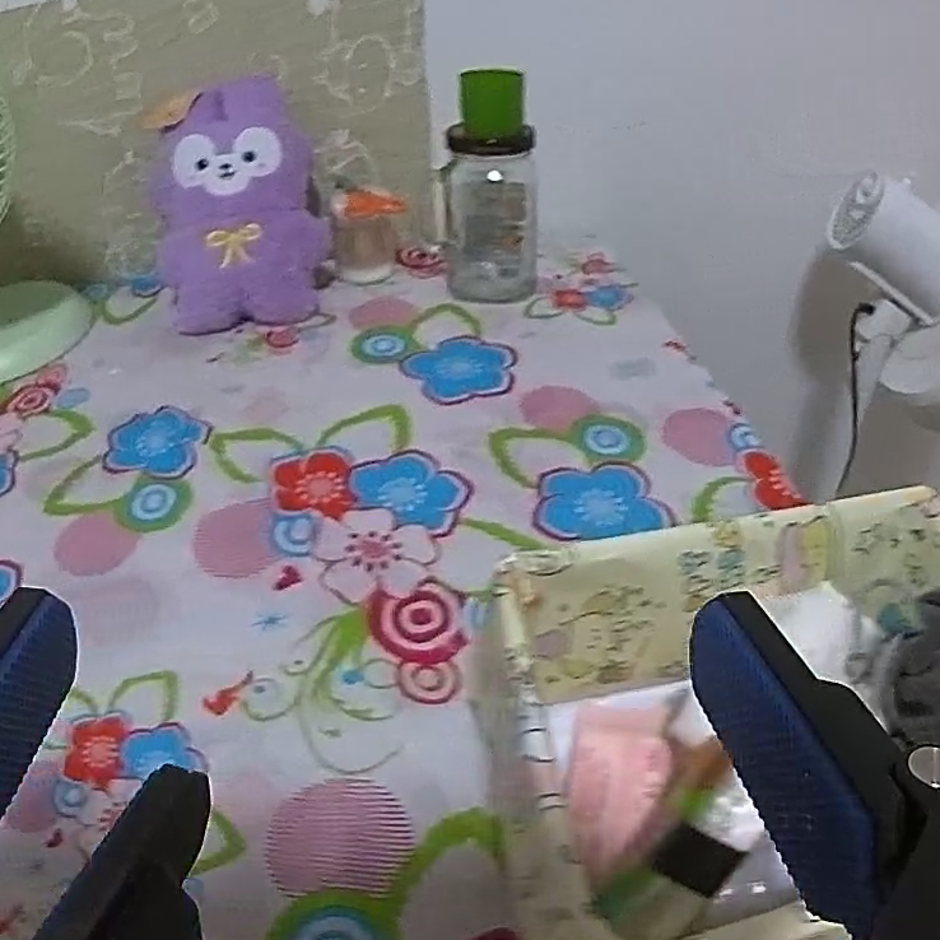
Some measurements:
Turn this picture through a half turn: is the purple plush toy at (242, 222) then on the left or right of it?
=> right
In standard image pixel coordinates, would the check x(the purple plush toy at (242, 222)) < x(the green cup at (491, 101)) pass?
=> yes
